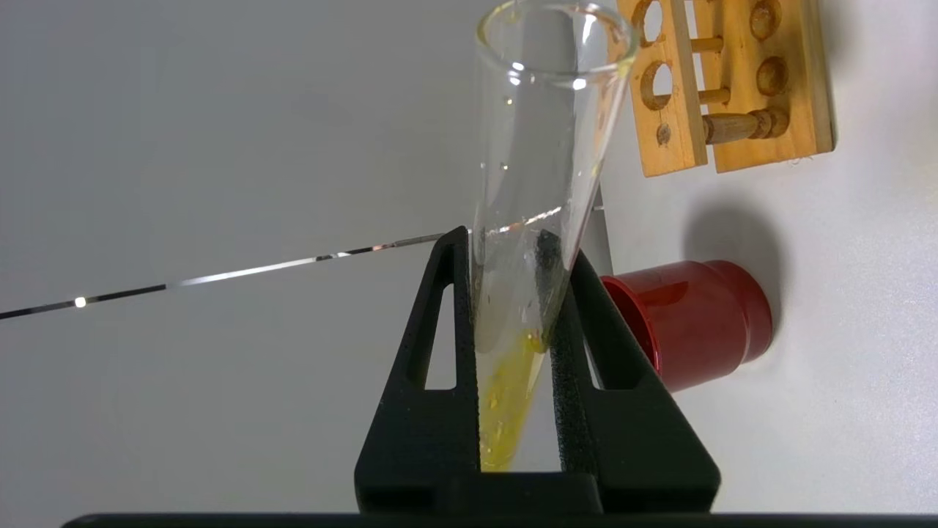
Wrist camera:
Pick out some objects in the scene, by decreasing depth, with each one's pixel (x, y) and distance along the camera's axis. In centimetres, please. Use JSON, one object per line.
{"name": "red cup", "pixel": [695, 323], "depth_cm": 27.0}
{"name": "wooden test tube rack", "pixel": [752, 86], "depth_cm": 25.7}

